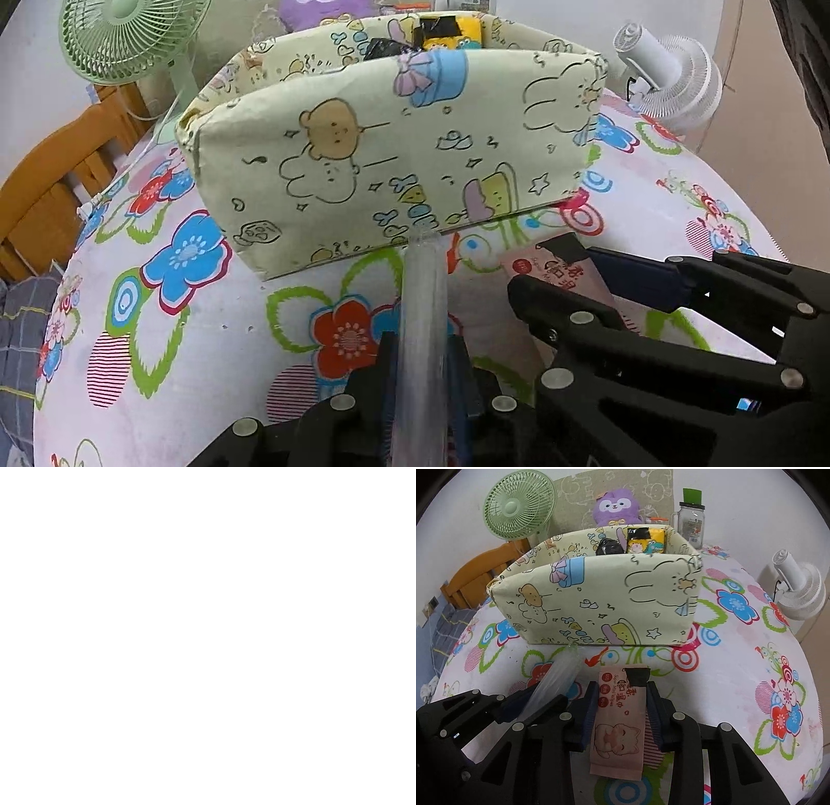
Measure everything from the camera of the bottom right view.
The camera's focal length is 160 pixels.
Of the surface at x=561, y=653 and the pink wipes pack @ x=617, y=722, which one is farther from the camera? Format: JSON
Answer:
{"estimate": "surface at x=561, y=653"}
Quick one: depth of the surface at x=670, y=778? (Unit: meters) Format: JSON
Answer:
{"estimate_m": 0.088}
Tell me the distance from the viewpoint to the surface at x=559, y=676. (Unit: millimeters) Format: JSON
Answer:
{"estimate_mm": 130}
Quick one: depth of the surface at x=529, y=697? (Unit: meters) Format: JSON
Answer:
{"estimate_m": 0.113}
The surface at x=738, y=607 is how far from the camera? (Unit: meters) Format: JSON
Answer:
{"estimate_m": 0.194}
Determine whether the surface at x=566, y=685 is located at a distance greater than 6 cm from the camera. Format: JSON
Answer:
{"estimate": true}
